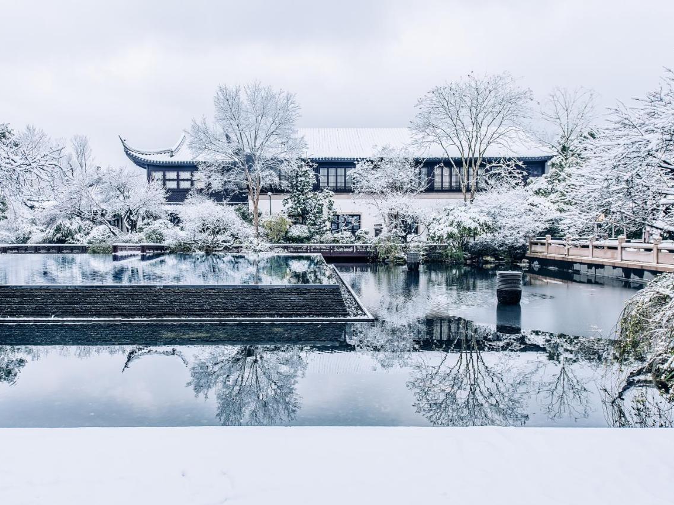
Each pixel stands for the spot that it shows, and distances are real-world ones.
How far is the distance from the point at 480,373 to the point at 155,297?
6561 millimetres

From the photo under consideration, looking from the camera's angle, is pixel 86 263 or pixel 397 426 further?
pixel 86 263

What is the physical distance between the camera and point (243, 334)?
874cm

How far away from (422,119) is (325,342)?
2282 centimetres

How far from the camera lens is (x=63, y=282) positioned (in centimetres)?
1095

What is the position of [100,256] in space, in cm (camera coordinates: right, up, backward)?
(-1052, -20, -2238)

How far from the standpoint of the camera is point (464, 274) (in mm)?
19678

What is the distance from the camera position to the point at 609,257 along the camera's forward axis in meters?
18.9

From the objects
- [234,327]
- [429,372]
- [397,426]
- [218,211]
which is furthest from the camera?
[218,211]

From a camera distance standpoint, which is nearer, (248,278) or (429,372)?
(429,372)

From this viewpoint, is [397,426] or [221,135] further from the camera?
[221,135]

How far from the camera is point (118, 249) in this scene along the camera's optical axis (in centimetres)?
2532

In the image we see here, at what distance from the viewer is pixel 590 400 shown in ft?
18.5

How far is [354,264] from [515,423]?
20.0m

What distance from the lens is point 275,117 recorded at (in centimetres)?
2909

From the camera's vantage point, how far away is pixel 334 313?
33.3 ft

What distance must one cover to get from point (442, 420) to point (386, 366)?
1.91 m

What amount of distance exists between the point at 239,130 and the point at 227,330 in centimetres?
2200

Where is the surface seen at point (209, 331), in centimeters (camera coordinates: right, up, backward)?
(-226, -140, -895)

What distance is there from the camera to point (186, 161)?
3195 centimetres

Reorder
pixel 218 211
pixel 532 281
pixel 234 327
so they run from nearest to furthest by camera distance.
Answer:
pixel 234 327 < pixel 532 281 < pixel 218 211

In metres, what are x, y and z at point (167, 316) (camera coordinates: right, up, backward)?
(-3.34, -1.25, -9.94)

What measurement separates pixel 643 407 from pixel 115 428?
5.15 meters
